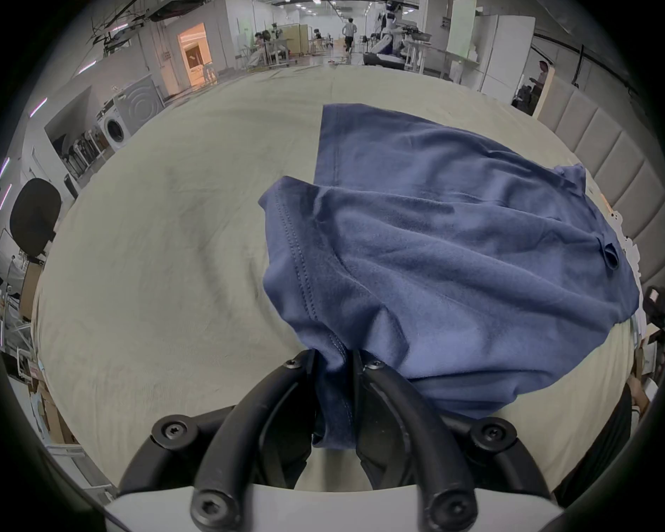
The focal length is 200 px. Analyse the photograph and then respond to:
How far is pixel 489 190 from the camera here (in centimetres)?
15.0

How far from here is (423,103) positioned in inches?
10.44

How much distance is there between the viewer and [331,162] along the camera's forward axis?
16.5 centimetres

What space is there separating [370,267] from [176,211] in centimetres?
17.8

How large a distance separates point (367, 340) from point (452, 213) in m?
0.12

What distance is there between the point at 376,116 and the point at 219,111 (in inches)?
12.64

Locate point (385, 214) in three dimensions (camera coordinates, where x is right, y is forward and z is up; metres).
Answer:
(0.039, 0.141, 0.038)

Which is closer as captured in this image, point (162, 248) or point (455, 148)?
point (162, 248)

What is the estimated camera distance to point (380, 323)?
0.11 meters

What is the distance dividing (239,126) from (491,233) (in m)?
0.33

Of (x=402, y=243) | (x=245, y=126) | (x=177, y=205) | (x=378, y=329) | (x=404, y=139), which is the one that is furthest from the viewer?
(x=245, y=126)

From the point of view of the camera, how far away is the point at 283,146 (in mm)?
180

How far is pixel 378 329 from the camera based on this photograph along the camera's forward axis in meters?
0.11

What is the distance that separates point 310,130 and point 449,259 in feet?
0.65

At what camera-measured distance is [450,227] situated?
0.447ft

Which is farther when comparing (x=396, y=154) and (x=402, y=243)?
(x=396, y=154)

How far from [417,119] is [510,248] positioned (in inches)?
6.90

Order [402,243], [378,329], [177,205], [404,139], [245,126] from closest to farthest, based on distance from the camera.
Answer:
[378,329] < [402,243] < [177,205] < [404,139] < [245,126]

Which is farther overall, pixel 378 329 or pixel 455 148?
pixel 455 148

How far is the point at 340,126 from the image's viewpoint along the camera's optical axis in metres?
0.17

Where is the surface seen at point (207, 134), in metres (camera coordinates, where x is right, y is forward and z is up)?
(-0.188, 0.221, 0.197)

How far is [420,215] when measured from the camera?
5.56 inches

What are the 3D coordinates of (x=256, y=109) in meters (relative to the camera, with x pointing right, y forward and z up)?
(-0.128, 0.252, 0.260)
